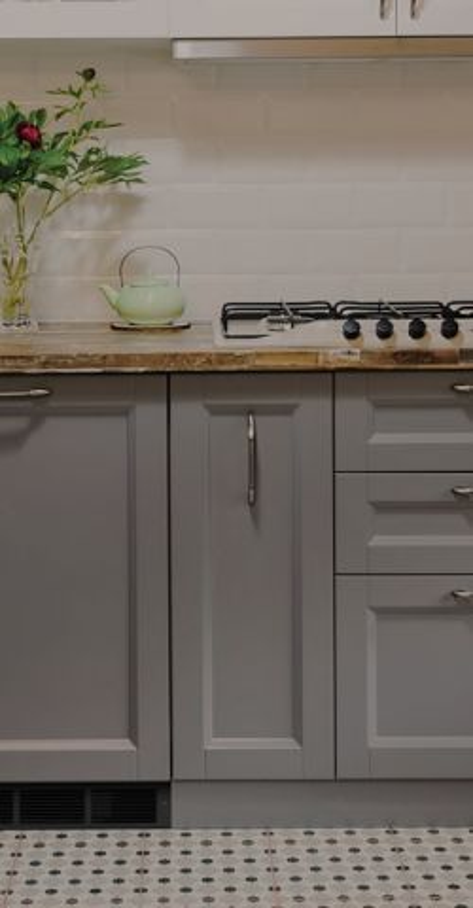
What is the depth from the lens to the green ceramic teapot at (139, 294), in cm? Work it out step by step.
Edges: (147, 244), (147, 328)
Real size across the line of sight ≈ 18.1 cm
Size in the image = 328 − 244 = 84 px
Focal length ≈ 1780 px
Depth = focal length × real size ÷ size in the image = 1780 × 18.1 ÷ 84 = 383.5 cm
